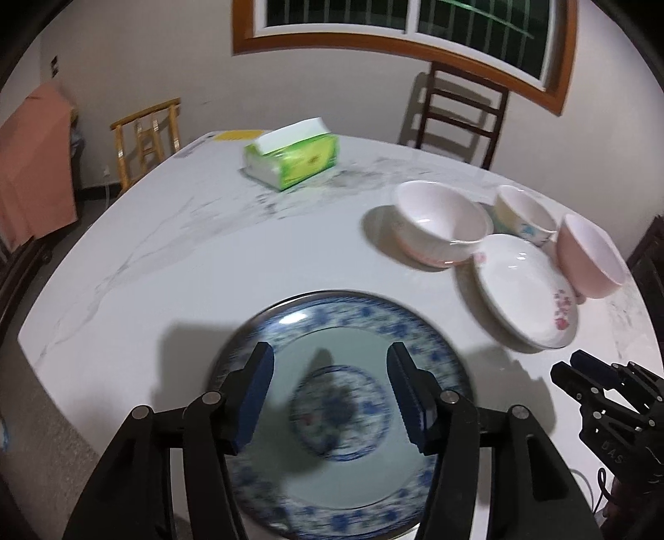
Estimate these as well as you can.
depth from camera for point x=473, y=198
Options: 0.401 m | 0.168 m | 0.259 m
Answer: 0.401 m
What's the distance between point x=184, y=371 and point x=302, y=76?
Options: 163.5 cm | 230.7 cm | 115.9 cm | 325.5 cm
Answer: 115.9 cm
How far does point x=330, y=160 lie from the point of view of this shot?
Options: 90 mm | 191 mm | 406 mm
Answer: 406 mm
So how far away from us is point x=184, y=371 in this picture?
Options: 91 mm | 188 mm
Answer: 188 mm
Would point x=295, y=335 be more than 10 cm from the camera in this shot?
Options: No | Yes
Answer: Yes
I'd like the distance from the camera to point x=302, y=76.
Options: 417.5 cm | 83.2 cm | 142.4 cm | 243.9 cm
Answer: 83.2 cm
